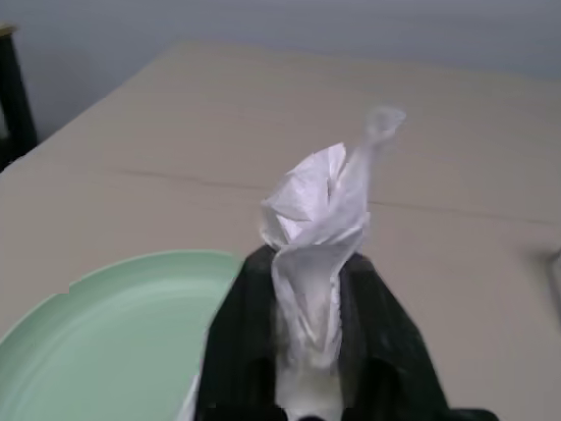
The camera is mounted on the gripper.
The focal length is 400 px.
Input: Estimate the true distance between the point at (305, 353) and the crumpled white tissue at (318, 223). Report lengths in centimetres.
Output: As the crow flies, the point at (305, 353) to the crumpled white tissue at (318, 223) is 3.5 cm.
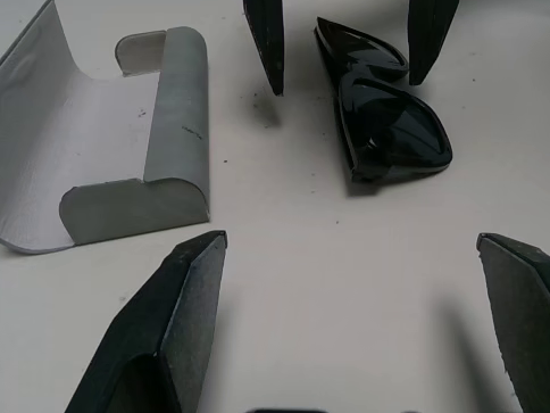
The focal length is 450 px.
Input: Estimate the true distance between the point at (248, 104) and the sunglasses at (382, 117). Report lengths in centimetres.
Output: As the crow flies, the point at (248, 104) to the sunglasses at (382, 117) is 8.5 cm.
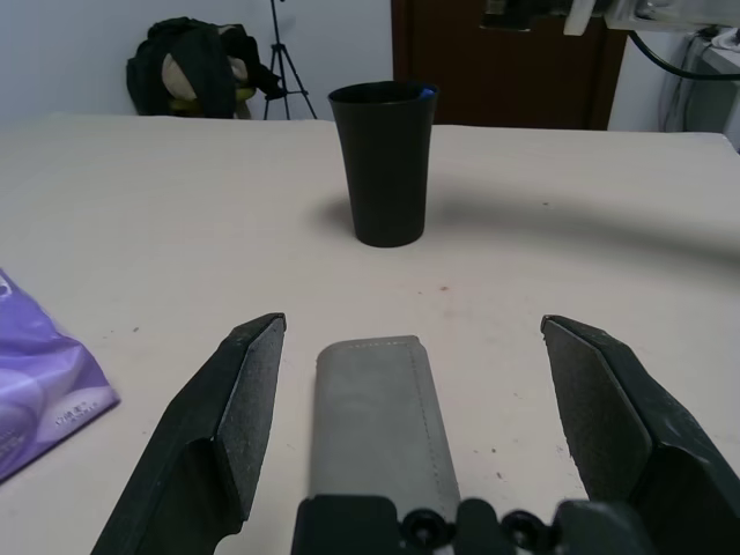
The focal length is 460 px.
Input: Estimate the true distance between the point at (392, 32) and the point at (671, 251). Report lengths in centimetres.
Output: As the crow flies, the point at (392, 32) to the point at (671, 251) is 193.4 cm.
